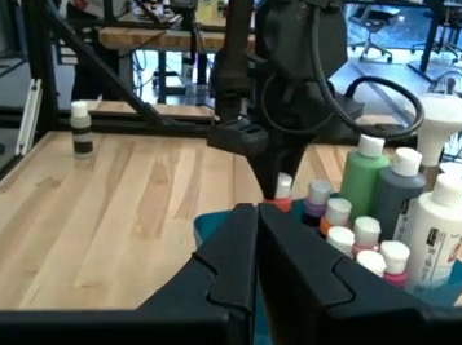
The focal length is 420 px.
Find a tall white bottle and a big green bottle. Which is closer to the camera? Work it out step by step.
Tall white bottle: at (443, 213), depth ≈ 39.3 cm
Big green bottle: at (365, 162), depth ≈ 48.2 cm
Depths: 39.3 < 48.2
Answer: tall white bottle
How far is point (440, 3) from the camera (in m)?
3.81
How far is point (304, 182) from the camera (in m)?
0.71
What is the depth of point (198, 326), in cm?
3.5
